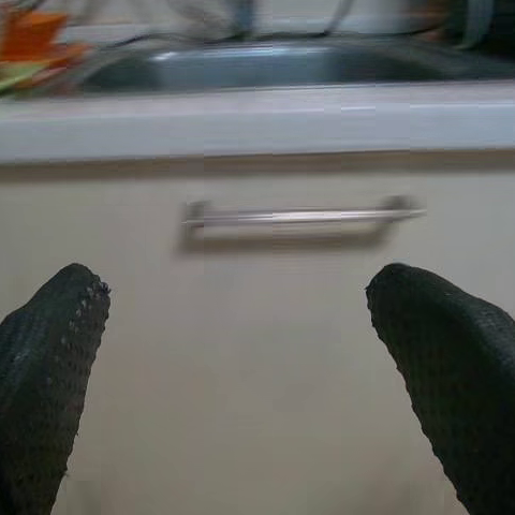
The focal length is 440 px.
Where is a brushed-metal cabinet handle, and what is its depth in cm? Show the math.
Pixel: (398, 208)
Edge pixels: (184, 216), (421, 208)
Size in the image = √((421 − 184)² + (216 − 208)²) = 237 px
Physical size ≈ 21.9 cm
Depth = focal length × physical size ÷ size in the image = 440 × 21.9 ÷ 237 = 40.7 cm
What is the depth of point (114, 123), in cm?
35.0
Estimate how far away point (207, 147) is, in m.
0.355
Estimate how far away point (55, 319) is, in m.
0.076
